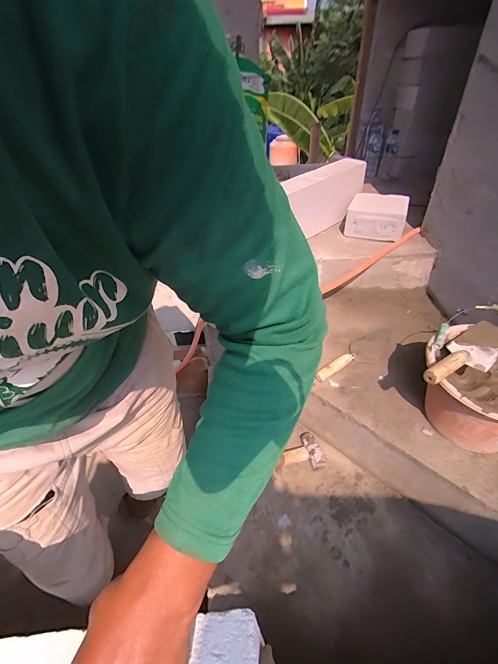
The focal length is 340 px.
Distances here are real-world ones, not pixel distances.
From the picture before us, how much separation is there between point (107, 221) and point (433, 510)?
948 millimetres

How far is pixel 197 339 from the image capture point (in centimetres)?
128.8

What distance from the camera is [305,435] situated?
1001 mm

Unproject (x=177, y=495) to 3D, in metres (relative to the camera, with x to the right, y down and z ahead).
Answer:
(-0.055, 0.126, 0.257)

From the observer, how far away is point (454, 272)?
104.1 centimetres

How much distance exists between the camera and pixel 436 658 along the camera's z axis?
0.620 meters

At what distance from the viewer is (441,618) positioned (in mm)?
670

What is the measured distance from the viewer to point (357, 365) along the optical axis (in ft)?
3.260

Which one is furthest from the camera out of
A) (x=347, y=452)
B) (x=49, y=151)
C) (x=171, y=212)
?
(x=347, y=452)

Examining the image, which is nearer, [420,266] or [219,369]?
[219,369]

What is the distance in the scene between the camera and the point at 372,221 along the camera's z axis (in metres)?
1.175

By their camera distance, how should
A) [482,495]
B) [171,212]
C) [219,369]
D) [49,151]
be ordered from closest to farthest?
[49,151]
[171,212]
[219,369]
[482,495]

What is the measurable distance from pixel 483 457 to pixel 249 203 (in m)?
0.843

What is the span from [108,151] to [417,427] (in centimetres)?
88.4

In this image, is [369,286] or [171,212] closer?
[171,212]

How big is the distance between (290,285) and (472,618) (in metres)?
0.834

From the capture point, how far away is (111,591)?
250mm

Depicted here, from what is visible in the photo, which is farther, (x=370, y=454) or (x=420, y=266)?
(x=420, y=266)

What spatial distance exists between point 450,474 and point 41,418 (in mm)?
789

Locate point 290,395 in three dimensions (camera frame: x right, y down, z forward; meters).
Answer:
(0.033, 0.051, 0.270)

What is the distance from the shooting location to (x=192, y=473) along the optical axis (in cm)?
26.0

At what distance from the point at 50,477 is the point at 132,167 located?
51.5 cm

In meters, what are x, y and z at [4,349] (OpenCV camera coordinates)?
(-0.153, 0.011, 0.210)
